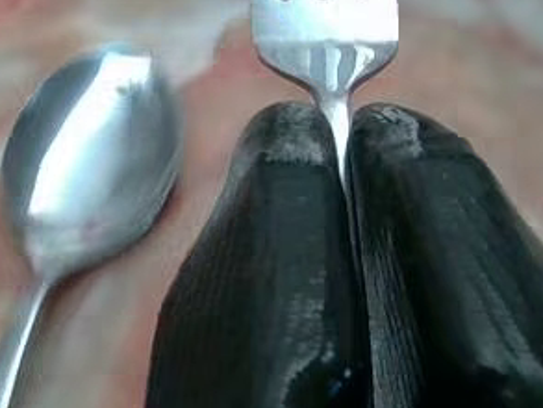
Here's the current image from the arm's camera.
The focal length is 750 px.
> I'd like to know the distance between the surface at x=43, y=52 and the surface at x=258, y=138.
~14.5 centimeters
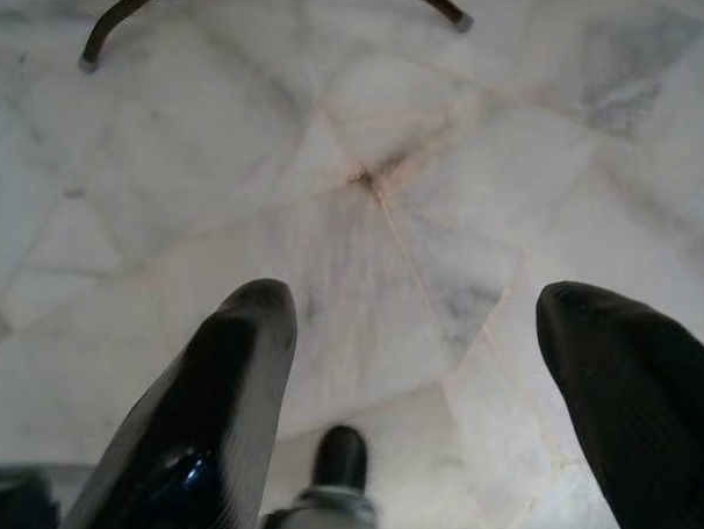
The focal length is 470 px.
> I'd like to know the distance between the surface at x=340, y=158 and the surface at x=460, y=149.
~18.4 centimeters
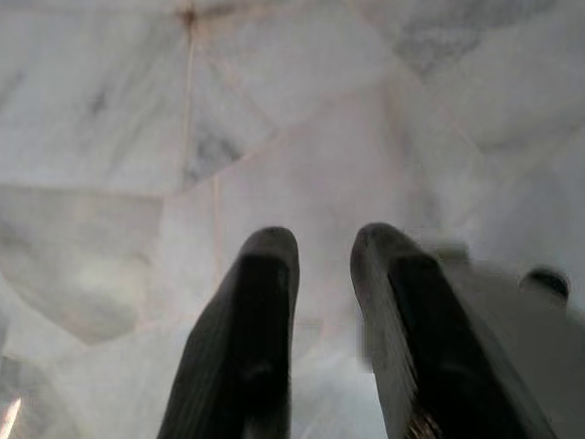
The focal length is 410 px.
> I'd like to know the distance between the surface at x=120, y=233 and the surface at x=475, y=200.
~57.6 centimeters
